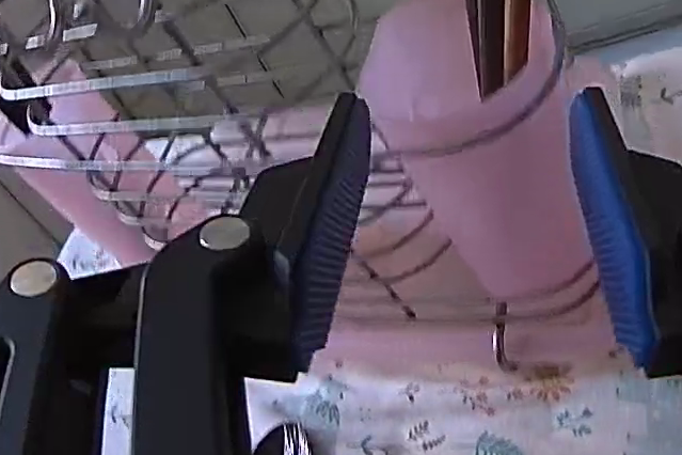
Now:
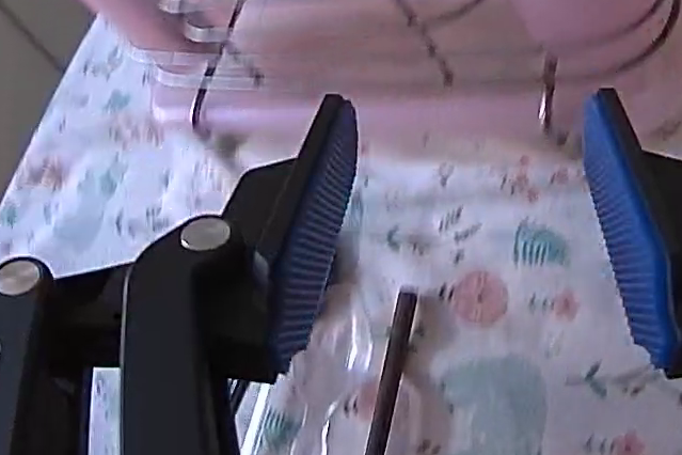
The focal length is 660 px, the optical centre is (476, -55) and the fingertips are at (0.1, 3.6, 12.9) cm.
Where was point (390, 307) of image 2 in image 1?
out of view
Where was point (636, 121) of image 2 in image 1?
[579, 352]
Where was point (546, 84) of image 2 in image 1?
[497, 323]
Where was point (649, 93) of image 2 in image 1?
[590, 325]
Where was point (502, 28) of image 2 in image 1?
[453, 283]
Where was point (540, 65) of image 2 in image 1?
[491, 308]
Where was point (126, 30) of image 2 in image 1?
[112, 245]
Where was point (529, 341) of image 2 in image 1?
out of view
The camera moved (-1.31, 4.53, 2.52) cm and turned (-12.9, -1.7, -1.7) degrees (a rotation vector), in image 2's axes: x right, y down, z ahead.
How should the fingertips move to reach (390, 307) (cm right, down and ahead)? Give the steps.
Same point in image 1: out of view, so can't triangulate
Depth ~ 22.4 cm
Right of the camera ~ -3.3 cm
Down from the camera ~ 13.9 cm
From the fingertips = (right, down, depth) - fingertips = (-3.3, 13.9, 22.4) - (0.1, 3.6, 12.9) = (-3.4, 10.3, 9.5) cm
Between the fingers? no
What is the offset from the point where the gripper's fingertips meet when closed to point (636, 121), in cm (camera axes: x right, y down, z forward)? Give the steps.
Same point in image 1: (579, 352)
Lens distortion: too large to triangulate
Depth ~ 22.7 cm
Right of the camera ~ 5.8 cm
Down from the camera ~ 6.3 cm
From the fingertips = (right, down, depth) - fingertips = (5.8, 6.3, 22.7) - (0.1, 3.6, 12.9) = (5.7, 2.7, 9.8) cm
Between the fingers? no
